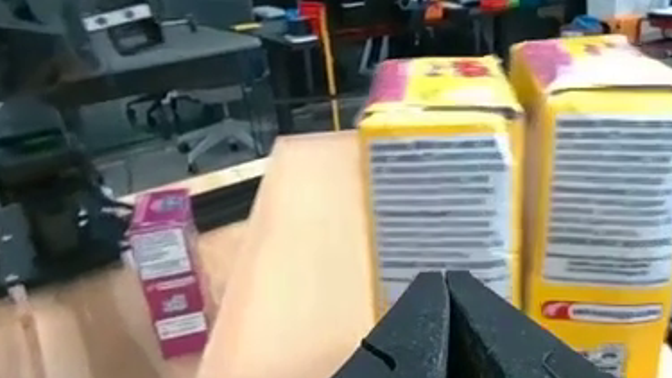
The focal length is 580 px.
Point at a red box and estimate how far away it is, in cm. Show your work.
Pixel: (162, 230)
Edges: (152, 191), (188, 354)
Size in pixels = √((188 - 152)² + (354 - 191)²) = 167 px
Physical size ≈ 13.8 cm
Depth = focal length · physical size / size in pixels = 580 · 13.8 / 167 = 47.9 cm
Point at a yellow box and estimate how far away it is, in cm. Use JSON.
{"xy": [617, 110], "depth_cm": 14.4}
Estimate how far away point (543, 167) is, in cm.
14.9
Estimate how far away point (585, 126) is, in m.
0.145
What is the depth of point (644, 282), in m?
0.157
